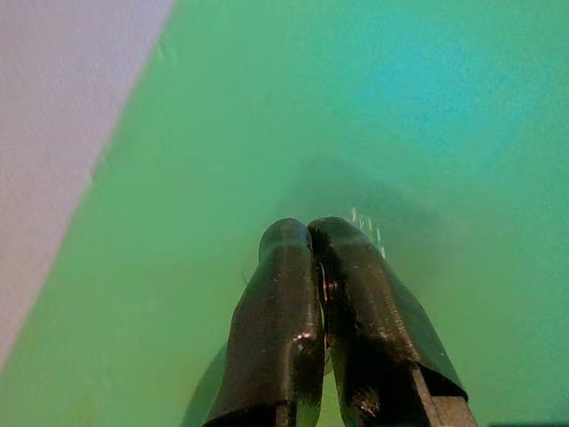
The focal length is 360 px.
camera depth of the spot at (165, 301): 12.3 centimeters
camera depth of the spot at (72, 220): 13.1 centimeters
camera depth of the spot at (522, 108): 10.1 centimeters
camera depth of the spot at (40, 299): 13.8 centimeters
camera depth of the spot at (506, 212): 10.2 centimeters
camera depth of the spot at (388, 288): 6.6 centimeters
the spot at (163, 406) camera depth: 12.6 centimeters
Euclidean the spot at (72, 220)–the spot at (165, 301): 4.7 centimeters
